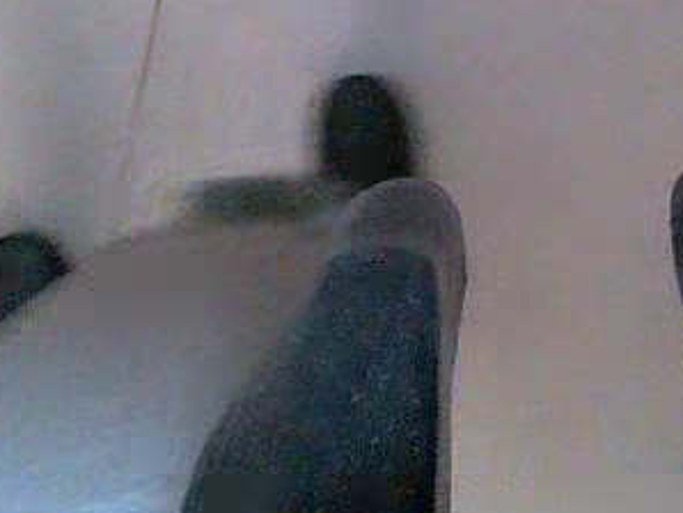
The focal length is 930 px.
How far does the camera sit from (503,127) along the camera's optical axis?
0.60 metres

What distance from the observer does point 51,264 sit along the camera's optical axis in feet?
2.13

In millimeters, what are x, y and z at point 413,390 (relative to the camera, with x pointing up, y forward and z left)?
(-9, 67, -5)

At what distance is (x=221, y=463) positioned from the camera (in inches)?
2.51

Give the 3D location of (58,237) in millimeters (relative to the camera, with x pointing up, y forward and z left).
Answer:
(15, 654, 191)

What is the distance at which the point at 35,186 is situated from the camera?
2.126ft

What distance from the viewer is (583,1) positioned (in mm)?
572

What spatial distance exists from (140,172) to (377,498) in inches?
23.55

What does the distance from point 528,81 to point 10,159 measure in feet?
1.15

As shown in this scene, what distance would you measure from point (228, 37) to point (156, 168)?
101 mm

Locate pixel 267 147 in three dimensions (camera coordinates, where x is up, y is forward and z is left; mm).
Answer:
(74, 625, 49)

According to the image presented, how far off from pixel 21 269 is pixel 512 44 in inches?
14.14

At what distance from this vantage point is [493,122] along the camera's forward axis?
601 millimetres

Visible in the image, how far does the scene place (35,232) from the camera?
65.6 cm

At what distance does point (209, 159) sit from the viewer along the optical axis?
2.072 feet

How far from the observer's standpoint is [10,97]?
633 mm
